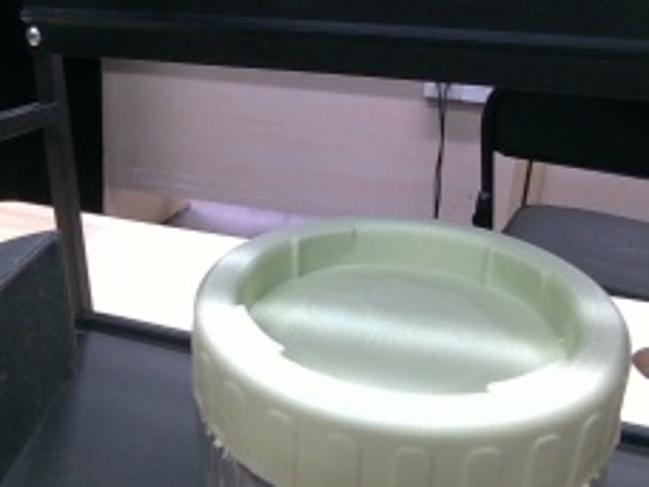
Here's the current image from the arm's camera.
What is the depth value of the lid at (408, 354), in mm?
111
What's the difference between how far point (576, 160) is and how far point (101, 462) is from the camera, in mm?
641
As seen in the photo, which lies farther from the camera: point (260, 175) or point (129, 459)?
point (260, 175)
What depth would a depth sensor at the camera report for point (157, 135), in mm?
1602
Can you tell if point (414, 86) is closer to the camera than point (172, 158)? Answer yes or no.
yes
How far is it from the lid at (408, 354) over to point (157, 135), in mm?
1587
